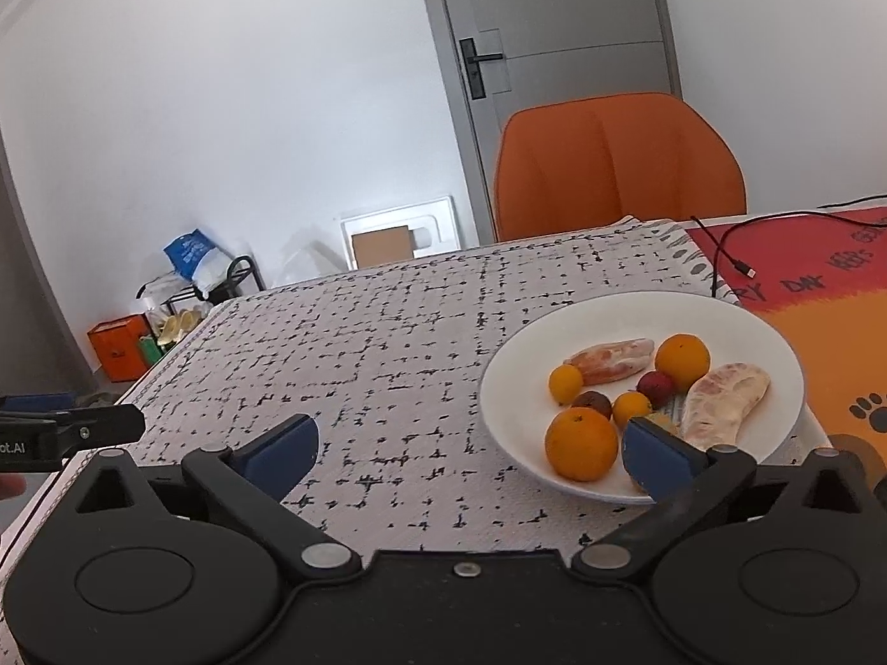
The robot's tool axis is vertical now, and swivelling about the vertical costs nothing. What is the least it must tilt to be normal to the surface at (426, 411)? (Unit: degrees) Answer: 0
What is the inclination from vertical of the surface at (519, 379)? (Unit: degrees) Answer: 50
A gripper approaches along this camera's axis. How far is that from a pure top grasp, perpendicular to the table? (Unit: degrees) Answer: 62
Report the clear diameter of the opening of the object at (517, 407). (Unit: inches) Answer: 7.5
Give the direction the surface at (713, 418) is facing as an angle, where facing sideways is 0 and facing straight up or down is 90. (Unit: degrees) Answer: 82
